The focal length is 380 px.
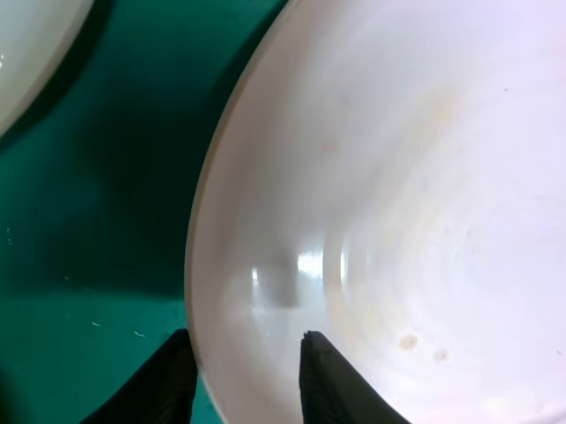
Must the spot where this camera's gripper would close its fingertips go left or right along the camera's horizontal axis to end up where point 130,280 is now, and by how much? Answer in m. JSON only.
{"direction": "left", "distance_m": 0.032}

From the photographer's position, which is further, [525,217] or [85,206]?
[525,217]

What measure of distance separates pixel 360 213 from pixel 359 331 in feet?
0.114

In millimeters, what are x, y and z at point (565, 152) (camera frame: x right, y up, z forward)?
(76, 16, 110)

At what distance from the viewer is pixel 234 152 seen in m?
0.090

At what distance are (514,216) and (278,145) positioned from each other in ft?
0.236

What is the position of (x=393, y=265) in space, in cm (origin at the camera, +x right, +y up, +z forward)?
(3.0, -1.5, 10.8)

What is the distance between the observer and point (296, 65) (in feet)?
0.287

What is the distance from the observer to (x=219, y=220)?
3.65 inches

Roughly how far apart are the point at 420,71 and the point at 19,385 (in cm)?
13.9

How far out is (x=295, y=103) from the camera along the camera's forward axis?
3.53 inches

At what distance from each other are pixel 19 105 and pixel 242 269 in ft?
0.209

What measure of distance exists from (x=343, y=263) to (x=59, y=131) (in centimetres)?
7.9

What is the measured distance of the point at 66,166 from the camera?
8.9 centimetres

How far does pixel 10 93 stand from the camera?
0.258 ft

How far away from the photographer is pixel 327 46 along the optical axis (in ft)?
0.287

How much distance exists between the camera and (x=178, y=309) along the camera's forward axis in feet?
0.350

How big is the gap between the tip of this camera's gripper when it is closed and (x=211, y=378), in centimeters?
1.9

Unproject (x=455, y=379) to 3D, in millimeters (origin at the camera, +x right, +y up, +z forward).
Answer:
(56, -55, 128)

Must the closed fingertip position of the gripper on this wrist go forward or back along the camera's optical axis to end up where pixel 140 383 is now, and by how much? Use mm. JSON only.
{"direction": "back", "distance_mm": 30}

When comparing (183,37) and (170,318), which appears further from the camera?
(170,318)

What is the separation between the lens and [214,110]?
3.62 inches

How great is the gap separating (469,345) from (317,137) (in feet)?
0.275

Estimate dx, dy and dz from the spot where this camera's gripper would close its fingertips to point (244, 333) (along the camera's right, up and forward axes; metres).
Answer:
(-0.001, 0.001, 0.009)
